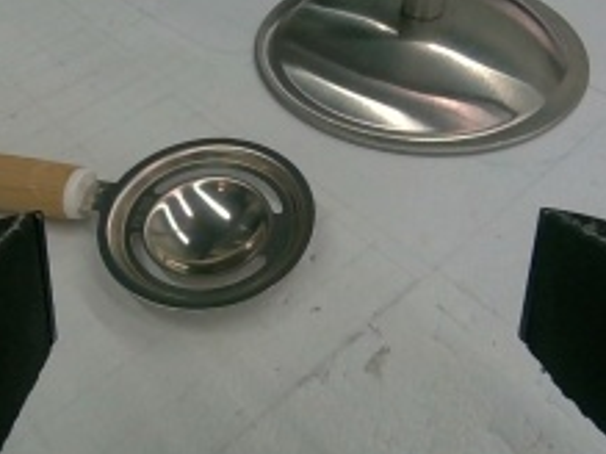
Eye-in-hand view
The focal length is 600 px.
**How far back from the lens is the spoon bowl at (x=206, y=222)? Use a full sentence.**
From where the picture was taken, the spoon bowl at (x=206, y=222) is about 7.9 inches away.

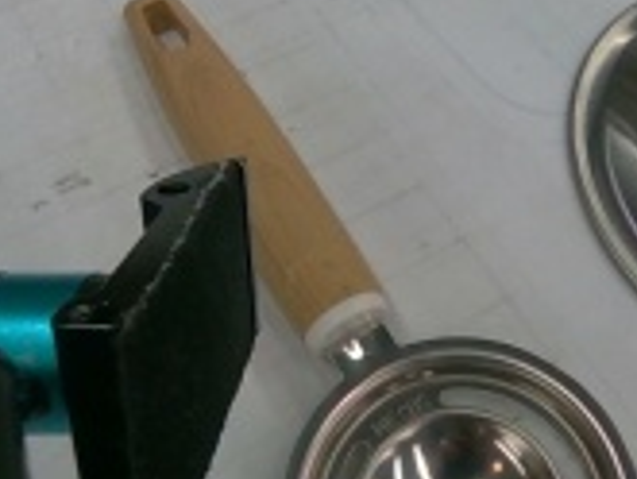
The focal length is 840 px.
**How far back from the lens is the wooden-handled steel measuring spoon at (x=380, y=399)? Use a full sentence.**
From where the picture was taken, the wooden-handled steel measuring spoon at (x=380, y=399) is about 7.1 inches away.

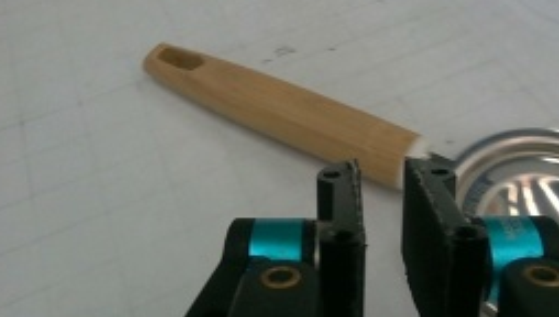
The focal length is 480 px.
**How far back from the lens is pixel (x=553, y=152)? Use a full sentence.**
From where the picture was taken, pixel (x=553, y=152) is about 6.1 inches away.

